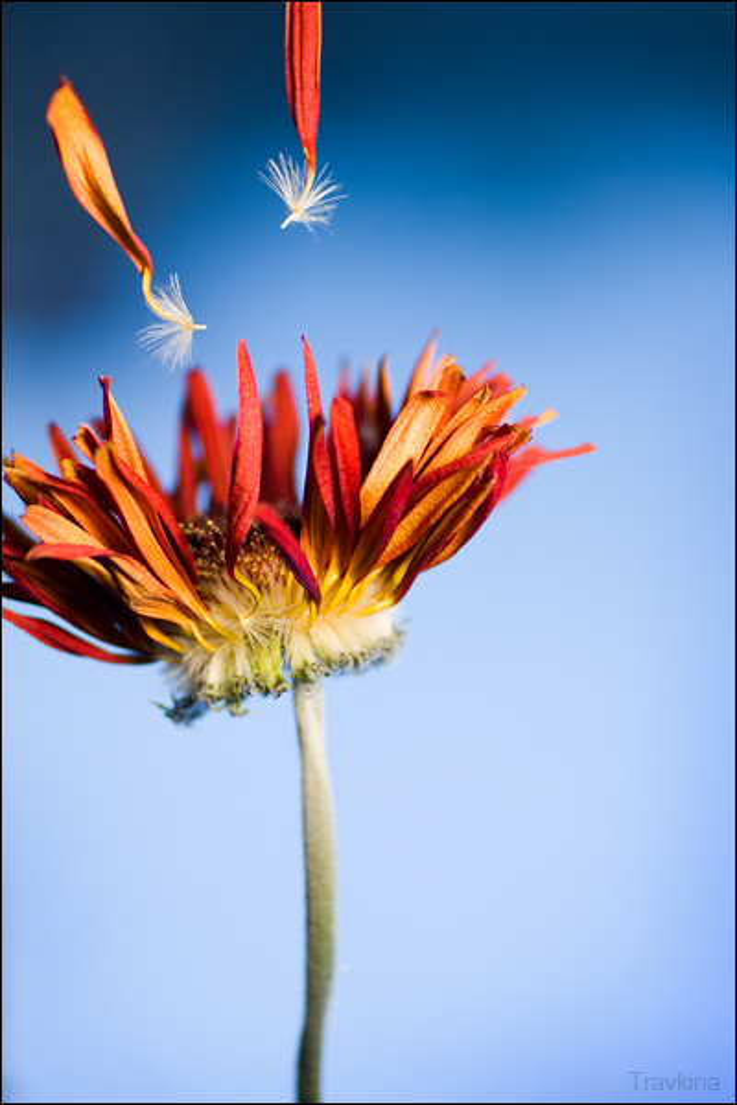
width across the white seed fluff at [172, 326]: 0.01 m.
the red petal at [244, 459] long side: 0.03 m.
